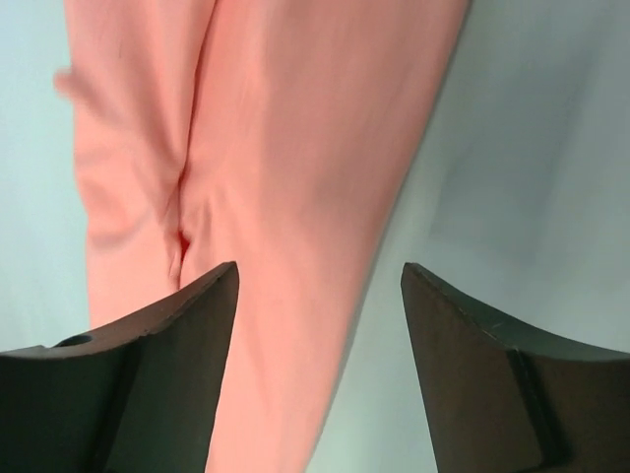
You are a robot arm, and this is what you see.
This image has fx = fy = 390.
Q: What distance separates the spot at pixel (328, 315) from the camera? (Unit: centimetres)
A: 22.6 cm
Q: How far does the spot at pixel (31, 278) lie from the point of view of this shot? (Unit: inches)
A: 15.7 in
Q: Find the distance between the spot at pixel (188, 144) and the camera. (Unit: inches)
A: 9.2 in
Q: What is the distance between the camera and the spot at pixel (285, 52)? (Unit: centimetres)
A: 18.3 cm
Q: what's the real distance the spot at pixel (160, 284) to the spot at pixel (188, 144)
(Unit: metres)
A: 0.109 m
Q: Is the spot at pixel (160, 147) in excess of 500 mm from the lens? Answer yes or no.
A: No
